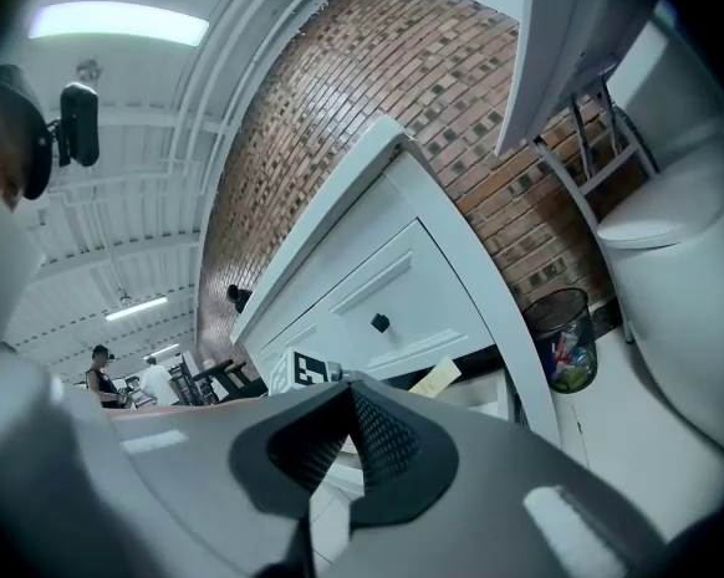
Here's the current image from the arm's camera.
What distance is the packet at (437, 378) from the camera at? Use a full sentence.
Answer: The packet at (437, 378) lies at roughly 25.9 cm from the camera.
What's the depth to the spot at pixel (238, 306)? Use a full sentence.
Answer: The distance between the lens and the spot at pixel (238, 306) is 121.3 cm.
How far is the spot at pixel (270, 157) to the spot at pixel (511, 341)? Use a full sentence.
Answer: The segment joining the spot at pixel (270, 157) and the spot at pixel (511, 341) has a length of 150.8 cm.
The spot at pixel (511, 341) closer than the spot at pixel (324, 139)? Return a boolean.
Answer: true
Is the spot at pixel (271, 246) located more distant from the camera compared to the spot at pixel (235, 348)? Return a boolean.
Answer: false
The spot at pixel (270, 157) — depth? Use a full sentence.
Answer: The scene depth at the spot at pixel (270, 157) is 103.6 cm.
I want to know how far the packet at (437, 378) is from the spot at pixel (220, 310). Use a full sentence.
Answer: Taking depth into account, the packet at (437, 378) and the spot at pixel (220, 310) are 305.6 cm apart.
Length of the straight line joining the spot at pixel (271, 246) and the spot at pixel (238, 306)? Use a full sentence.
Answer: From the spot at pixel (271, 246) to the spot at pixel (238, 306) it is 50.7 cm.
